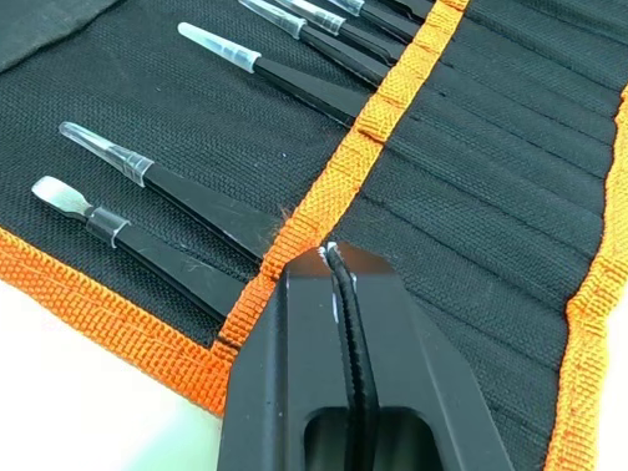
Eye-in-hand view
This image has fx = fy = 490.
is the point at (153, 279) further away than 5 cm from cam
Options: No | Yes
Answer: Yes
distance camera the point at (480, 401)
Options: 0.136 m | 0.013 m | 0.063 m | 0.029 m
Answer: 0.063 m
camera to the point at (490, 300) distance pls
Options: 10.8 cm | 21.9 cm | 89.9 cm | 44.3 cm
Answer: 10.8 cm
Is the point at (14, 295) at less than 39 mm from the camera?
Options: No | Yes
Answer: No
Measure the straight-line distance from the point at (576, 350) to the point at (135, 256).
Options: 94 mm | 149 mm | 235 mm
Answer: 94 mm
